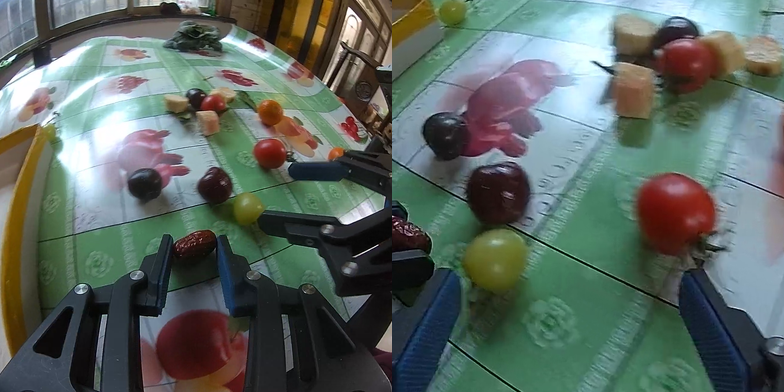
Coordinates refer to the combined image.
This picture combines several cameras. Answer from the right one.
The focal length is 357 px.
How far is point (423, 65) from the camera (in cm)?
26.3
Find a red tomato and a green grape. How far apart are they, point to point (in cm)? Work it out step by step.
Red tomato: pixel (677, 214), depth ~ 12.3 cm
Green grape: pixel (495, 258), depth ~ 13.1 cm
Offset across the image ~ 6.9 cm
Depth offset = 13.1 - 12.3 = 0.8 cm
Straight-line distance = sqrt(offset across the image**2 + depth offset**2) = sqrt(6.9**2 + 0.8**2) = 6.9 cm
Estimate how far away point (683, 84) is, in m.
0.179
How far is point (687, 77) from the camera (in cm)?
17.6
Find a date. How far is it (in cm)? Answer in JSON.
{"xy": [401, 234], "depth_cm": 14.4}
